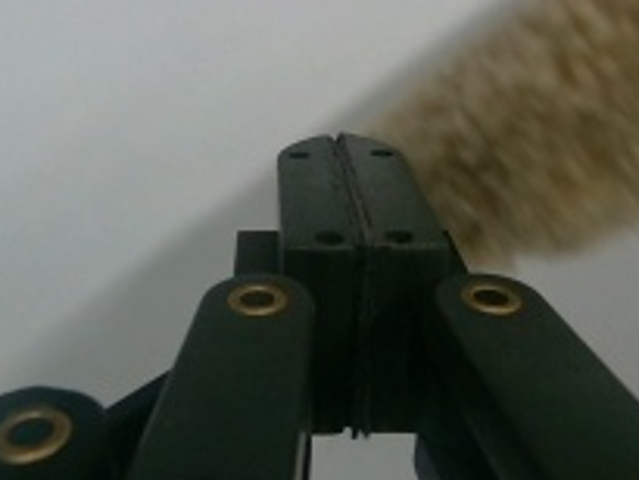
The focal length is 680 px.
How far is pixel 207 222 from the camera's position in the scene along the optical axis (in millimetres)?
153

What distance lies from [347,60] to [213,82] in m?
0.040

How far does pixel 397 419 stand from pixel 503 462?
0.106ft

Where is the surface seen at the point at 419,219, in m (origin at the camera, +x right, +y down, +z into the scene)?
(0.014, -0.003, 0.099)

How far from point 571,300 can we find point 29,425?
0.139 meters

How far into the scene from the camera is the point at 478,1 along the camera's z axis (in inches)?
8.51

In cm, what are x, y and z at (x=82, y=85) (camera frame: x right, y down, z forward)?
(-5.8, -3.8, 16.2)

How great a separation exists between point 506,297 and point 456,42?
0.140 metres

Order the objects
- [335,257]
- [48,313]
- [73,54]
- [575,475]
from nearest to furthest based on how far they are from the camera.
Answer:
[575,475] → [335,257] → [48,313] → [73,54]

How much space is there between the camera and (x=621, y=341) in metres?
0.167

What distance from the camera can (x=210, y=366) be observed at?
70 millimetres

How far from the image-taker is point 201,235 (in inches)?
5.97

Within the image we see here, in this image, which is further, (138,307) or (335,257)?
(138,307)

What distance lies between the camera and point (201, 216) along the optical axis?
0.505 feet

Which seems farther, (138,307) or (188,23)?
(188,23)

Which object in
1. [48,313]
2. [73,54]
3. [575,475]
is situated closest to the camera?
[575,475]

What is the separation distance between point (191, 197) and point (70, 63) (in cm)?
4.8

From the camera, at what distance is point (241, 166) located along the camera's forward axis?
16.3 centimetres

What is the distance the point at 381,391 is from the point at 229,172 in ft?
0.272

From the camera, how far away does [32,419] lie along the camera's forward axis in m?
0.063

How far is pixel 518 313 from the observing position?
8.0 cm

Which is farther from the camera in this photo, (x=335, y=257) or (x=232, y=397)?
(x=335, y=257)

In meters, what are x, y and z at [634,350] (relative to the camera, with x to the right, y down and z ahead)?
(0.076, 0.027, 0.167)
